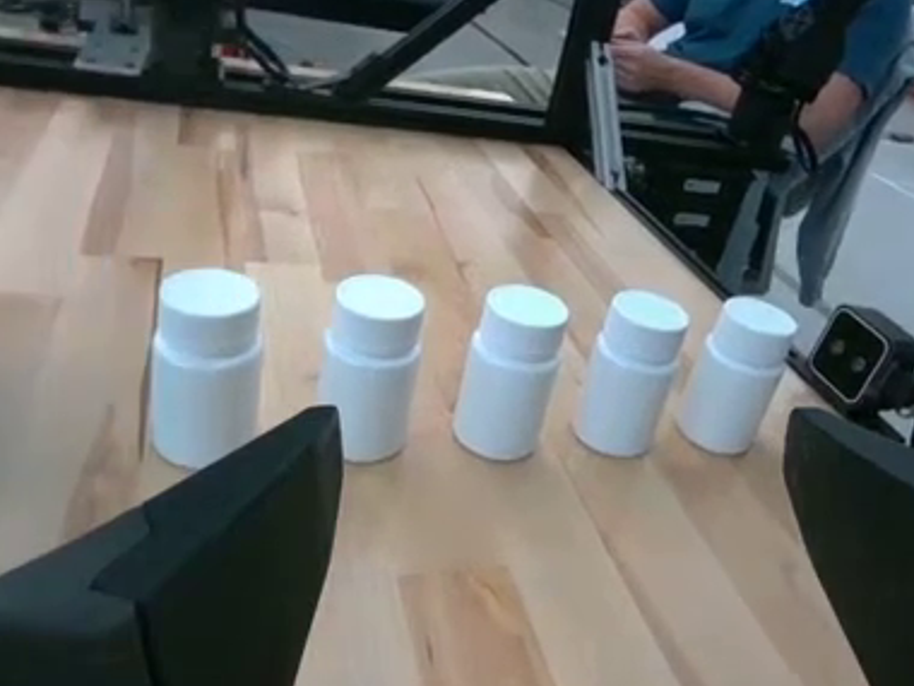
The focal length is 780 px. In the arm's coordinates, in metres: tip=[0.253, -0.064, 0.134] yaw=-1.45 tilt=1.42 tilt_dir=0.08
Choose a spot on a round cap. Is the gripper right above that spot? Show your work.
Round cap: at (210, 297)
Going straight down, the gripper lands: below the image
Error right in the image: about -0.097 m
Error up in the image: about 0.162 m
Image right, in the arm's axes = (cos(yaw), sin(yaw)) = (cos(-1.45), sin(-1.45)) = (0.121, -0.993)
Image up, in the arm's axes = (-sin(yaw), cos(yaw)) = (0.993, 0.121)
Move = error right * image right + error up * image up = -0.097 * (0.121, -0.993) + 0.162 * (0.993, 0.121) = (0.149, 0.116) m
Target = tip + move = (0.253, -0.064) + (0.149, 0.116) = (0.402, 0.052) m
Length of the move = sqrt(0.149^2 + 0.116^2) = 0.189 m
Lined up (within 0.02 m)? 0.189 >= 0.02, so no
